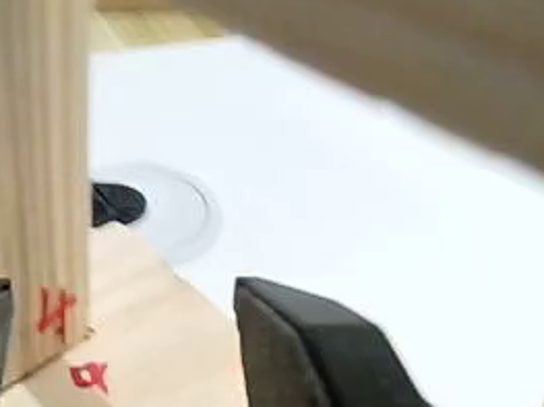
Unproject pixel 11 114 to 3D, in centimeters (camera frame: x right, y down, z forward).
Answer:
(-5.2, -1.8, 12.0)

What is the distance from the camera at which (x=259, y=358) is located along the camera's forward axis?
8.8cm

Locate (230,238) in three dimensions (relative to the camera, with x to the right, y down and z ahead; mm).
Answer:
(-15, 13, 227)

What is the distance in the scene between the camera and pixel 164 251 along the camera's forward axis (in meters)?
0.213

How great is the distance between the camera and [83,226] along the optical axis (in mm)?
147

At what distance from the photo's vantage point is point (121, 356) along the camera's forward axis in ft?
0.522

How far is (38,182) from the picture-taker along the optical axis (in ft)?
0.428

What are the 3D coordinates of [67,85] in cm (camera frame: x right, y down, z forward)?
(-4.2, -2.5, 12.7)

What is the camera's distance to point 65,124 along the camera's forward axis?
0.131 meters

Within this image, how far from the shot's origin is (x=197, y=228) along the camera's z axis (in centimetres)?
22.7

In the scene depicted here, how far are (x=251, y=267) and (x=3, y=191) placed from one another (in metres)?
0.108

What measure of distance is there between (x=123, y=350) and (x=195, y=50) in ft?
0.682

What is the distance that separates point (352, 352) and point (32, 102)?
0.276ft

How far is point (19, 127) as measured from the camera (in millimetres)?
122

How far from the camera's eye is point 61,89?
0.415ft
